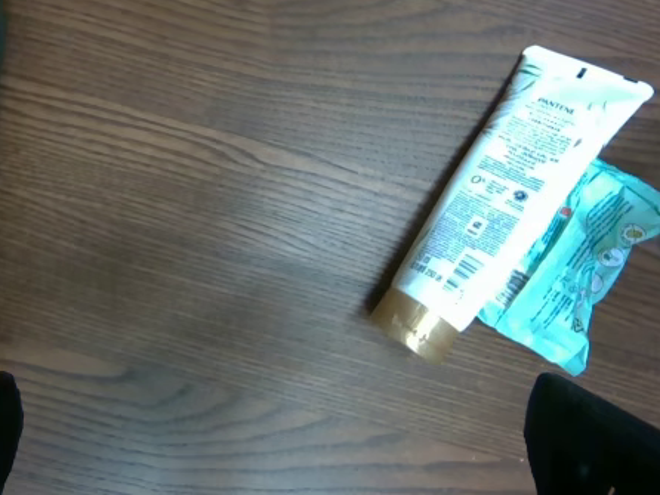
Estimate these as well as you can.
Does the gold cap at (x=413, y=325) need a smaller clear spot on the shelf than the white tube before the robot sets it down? yes
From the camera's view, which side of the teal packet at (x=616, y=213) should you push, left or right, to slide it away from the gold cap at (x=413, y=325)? left
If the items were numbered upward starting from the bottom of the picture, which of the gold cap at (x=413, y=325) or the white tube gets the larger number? the white tube
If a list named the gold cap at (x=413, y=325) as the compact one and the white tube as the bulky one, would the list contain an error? no
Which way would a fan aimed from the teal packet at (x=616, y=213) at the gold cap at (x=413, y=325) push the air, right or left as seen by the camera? left
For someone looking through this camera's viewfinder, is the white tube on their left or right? right
